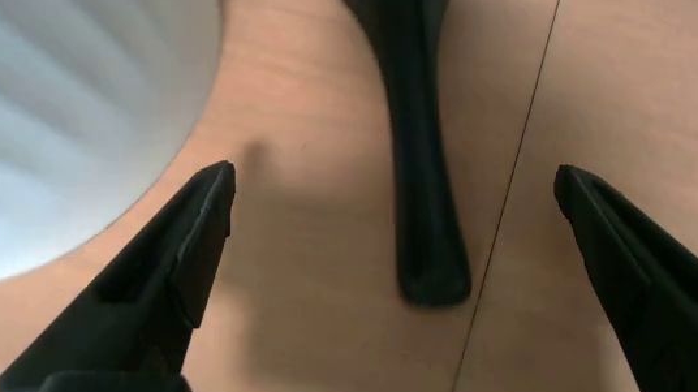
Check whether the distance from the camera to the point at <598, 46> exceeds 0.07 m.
Yep.
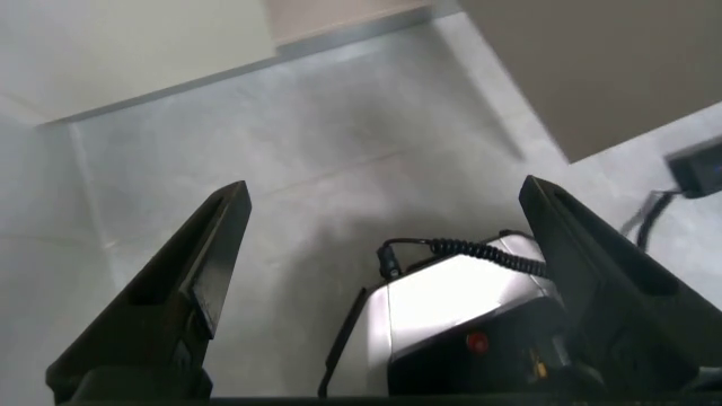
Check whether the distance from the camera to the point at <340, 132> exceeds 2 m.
Nope.
